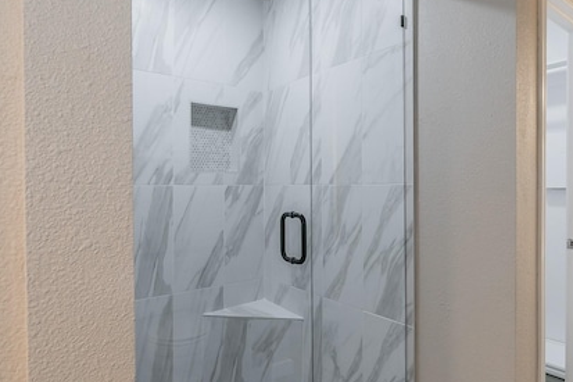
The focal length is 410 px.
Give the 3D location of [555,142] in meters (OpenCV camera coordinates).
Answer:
(2.09, -0.38, 2.96)

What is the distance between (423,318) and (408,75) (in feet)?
3.60

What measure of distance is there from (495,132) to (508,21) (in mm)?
411

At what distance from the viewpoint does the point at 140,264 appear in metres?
2.37

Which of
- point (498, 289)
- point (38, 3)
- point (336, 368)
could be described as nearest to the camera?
point (38, 3)

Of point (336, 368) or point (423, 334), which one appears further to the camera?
point (336, 368)

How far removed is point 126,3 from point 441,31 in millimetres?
1359

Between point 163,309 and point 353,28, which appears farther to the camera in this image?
point 163,309

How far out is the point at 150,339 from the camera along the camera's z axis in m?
2.35

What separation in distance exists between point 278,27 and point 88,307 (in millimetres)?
2183

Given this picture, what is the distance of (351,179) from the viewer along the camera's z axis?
204cm

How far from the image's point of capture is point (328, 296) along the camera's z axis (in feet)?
7.18

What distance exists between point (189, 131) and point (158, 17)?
25.8 inches

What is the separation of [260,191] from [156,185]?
0.63m

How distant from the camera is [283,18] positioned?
2.48m

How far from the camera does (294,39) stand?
2.41 m

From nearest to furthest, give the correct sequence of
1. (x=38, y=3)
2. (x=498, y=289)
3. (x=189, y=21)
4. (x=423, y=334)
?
(x=38, y=3) < (x=498, y=289) < (x=423, y=334) < (x=189, y=21)

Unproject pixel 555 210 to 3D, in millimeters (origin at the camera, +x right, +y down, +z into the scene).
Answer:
(2084, 150, 2968)

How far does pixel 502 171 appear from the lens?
4.82 ft

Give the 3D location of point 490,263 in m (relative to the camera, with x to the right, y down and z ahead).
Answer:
(0.79, 0.28, 1.51)

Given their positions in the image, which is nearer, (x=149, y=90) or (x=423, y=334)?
(x=423, y=334)

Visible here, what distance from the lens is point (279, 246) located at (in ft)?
8.39

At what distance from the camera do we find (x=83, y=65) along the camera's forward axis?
715 millimetres
